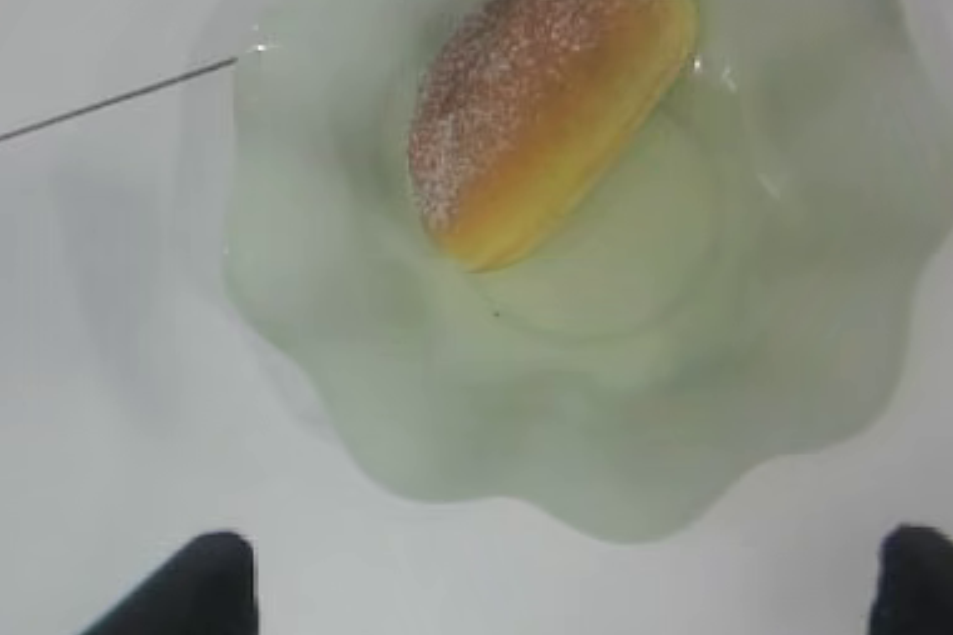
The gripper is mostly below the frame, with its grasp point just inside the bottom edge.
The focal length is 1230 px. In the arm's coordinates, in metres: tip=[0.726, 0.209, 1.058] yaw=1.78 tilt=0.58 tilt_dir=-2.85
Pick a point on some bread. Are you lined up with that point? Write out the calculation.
Bread: pixel (547, 106)
Going straight down, the gripper lands at: (596, 573)
Offset right in the image ≈ -0.014 m
Offset up in the image ≈ 0.134 m
Image right, in the arm's axes = (cos(yaw), sin(yaw)) = (cos(1.78), sin(1.78)) = (-0.208, 0.978)
Image up, in the arm's axes = (-sin(yaw), cos(yaw)) = (-0.978, -0.208)
Move = offset right · image right + offset up · image up = -0.014 · (-0.208, 0.978) + 0.134 · (-0.978, -0.208) = (-0.128, -0.042) m
New position = tip + move = (0.726, 0.209) + (-0.128, -0.042) = (0.598, 0.167) m
Length of the move = √((-0.128)² + (-0.042)²) = 0.135 m
Lined up (within 0.02 m)? 0.135 ≥ 0.02, so no
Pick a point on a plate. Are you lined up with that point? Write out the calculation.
Plate: pixel (791, 335)
Going straight down, the gripper lands at: (596, 573)
Offset right in the image ≈ 0.061 m
Offset up in the image ≈ 0.073 m
Image right, in the arm's axes = (cos(yaw), sin(yaw)) = (cos(1.78), sin(1.78)) = (-0.208, 0.978)
Image up, in the arm's axes = (-sin(yaw), cos(yaw)) = (-0.978, -0.208)
Move = offset right · image right + offset up · image up = 0.061 · (-0.208, 0.978) + 0.073 · (-0.978, -0.208) = (-0.084, 0.044) m
New position = tip + move = (0.726, 0.209) + (-0.084, 0.044) = (0.642, 0.253) m
Length of the move = √((-0.084)² + 0.044²) = 0.095 m
Lined up (within 0.02 m)? 0.095 ≥ 0.02, so no
